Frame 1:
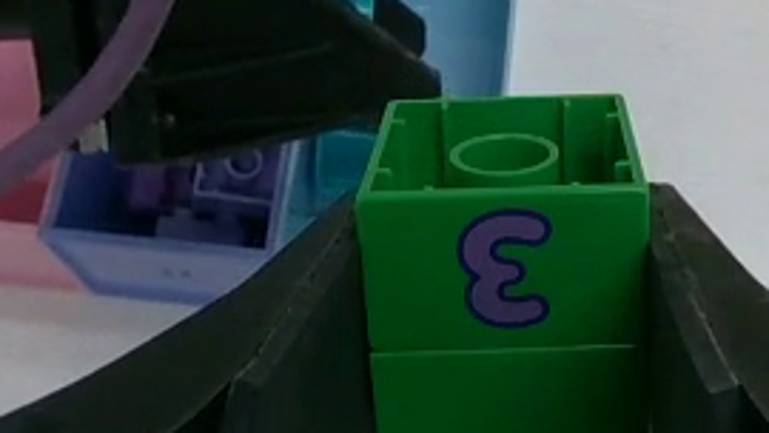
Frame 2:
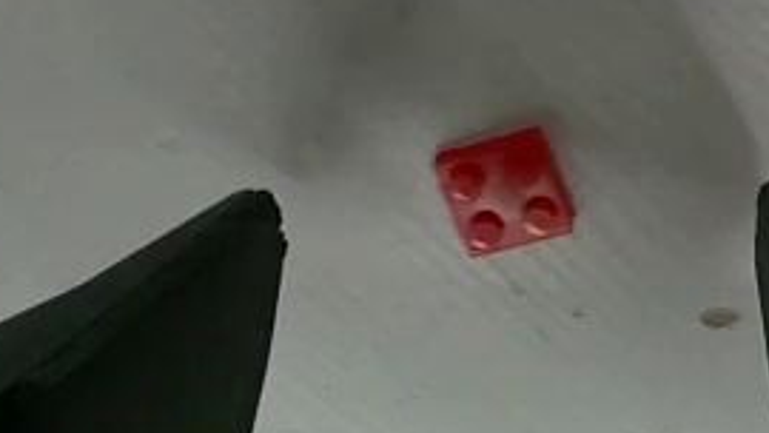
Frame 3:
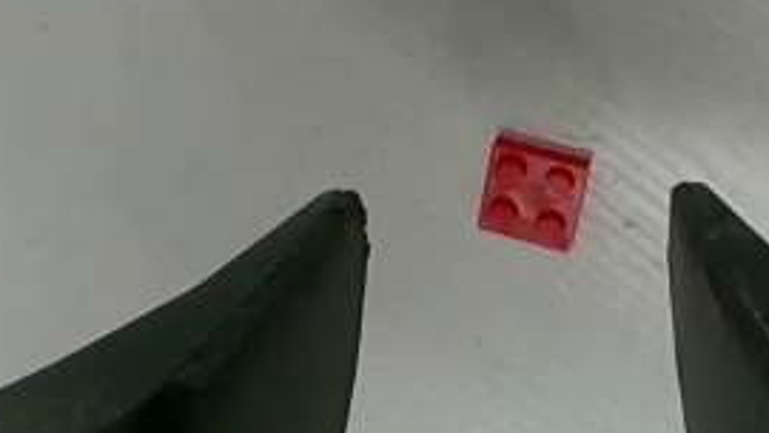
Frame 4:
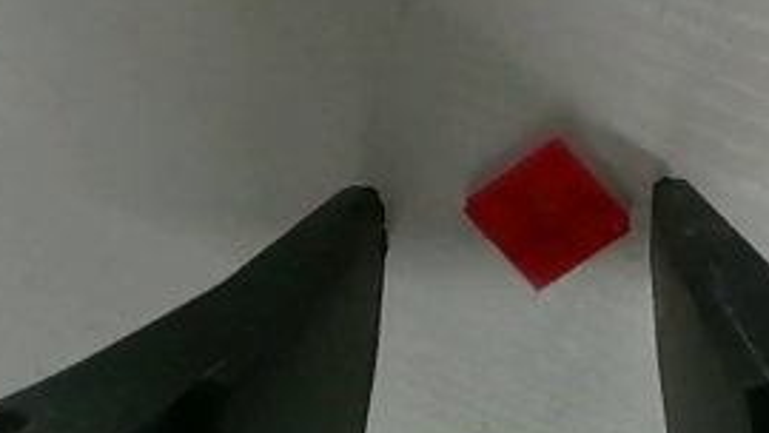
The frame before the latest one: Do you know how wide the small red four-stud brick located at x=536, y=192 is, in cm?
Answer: 1.6 centimeters
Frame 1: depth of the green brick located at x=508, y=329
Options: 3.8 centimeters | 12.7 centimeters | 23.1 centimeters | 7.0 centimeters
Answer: 12.7 centimeters
